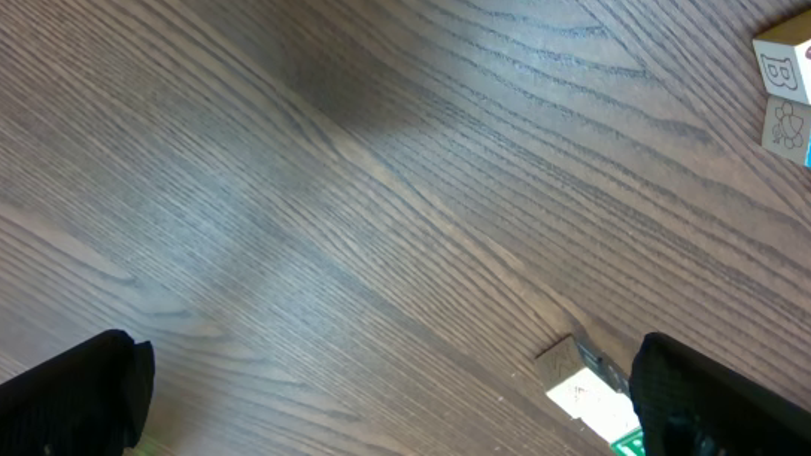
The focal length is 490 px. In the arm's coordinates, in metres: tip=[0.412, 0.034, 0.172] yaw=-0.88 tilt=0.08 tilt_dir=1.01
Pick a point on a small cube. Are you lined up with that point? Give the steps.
Small cube: at (804, 46)
Where the gripper would land: (380, 128)
Gap right in the image ≈ 0.182 m
Gap up in the image ≈ 0.048 m
Image right, in the arm's axes = (cos(yaw), sin(yaw)) = (cos(-0.88), sin(-0.88)) = (0.637, -0.771)
Image up, in the arm's axes = (-sin(yaw), cos(yaw)) = (0.771, 0.637)
Move = gap right * image right + gap up * image up = 0.182 * (0.637, -0.771) + 0.048 * (0.771, 0.637) = (0.153, -0.110) m
Target = tip + move = (0.412, 0.034) + (0.153, -0.110) = (0.565, -0.076) m
Length of the move = sqrt(0.153^2 + (-0.110)^2) = 0.188 m
Lined up (within 0.02 m)? 0.188 >= 0.02, so no
